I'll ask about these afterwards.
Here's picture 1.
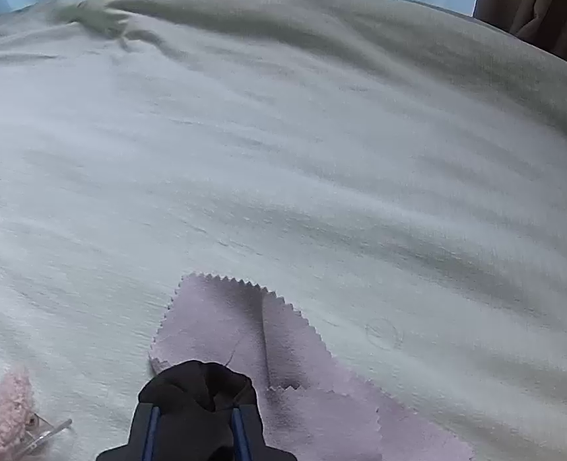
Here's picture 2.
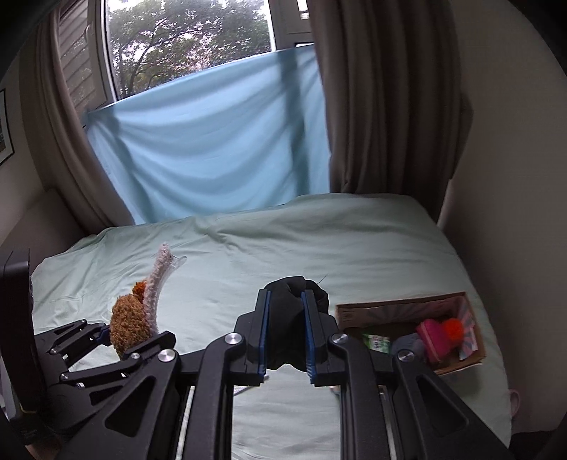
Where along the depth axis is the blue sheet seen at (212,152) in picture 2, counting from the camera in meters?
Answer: 0.915
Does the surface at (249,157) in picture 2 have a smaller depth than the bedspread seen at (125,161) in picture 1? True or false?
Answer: false
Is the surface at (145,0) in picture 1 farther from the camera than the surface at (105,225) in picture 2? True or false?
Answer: false
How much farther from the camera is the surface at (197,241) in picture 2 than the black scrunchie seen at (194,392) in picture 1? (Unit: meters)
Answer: 0.649
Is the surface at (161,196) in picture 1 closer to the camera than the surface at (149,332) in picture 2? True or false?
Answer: false
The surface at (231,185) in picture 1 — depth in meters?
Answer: 0.214
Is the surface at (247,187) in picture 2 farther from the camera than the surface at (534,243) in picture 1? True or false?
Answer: true
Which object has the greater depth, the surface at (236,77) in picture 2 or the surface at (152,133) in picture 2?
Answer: surface at (152,133) in picture 2
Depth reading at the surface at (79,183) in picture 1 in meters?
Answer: 0.207
